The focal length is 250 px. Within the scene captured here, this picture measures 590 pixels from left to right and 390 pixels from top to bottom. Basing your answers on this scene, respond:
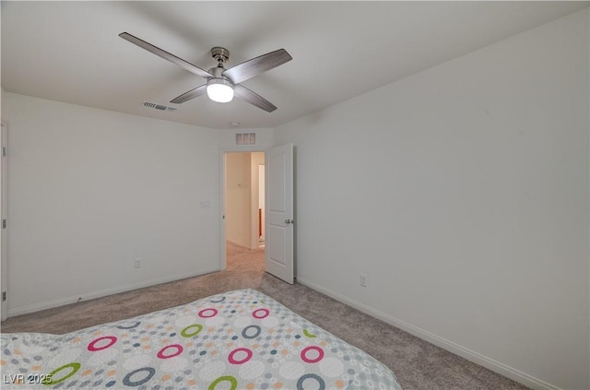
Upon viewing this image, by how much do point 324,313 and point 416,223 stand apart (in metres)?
1.40

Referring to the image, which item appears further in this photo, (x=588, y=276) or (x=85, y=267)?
(x=85, y=267)

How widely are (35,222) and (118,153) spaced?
3.81 feet

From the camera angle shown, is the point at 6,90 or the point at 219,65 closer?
the point at 219,65

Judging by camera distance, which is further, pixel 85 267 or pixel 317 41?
pixel 85 267

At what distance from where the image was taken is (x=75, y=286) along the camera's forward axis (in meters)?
3.02

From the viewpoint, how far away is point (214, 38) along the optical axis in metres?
1.74

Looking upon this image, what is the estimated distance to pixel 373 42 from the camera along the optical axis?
182cm

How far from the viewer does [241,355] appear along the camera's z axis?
3.89ft

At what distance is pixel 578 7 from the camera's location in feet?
4.93

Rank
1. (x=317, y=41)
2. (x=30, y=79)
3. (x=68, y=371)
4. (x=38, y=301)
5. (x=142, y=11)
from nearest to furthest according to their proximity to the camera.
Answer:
(x=68, y=371)
(x=142, y=11)
(x=317, y=41)
(x=30, y=79)
(x=38, y=301)

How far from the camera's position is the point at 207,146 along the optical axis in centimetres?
407

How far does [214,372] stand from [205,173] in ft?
11.1

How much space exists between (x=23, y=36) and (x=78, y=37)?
376mm

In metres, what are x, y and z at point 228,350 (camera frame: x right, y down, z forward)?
(-0.33, 0.77, 1.22)

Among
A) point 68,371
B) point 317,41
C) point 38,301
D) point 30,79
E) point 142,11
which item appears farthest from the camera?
point 38,301

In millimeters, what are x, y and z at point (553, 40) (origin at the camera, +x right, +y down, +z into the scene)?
(1706, -1022, 1624)

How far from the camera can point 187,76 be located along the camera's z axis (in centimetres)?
228

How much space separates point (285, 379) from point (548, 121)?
7.32ft

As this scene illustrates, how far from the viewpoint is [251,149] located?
13.8ft

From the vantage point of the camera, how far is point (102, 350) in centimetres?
120

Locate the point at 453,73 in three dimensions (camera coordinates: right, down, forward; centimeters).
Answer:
(133, -102, 207)

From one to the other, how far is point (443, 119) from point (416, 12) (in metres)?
0.95
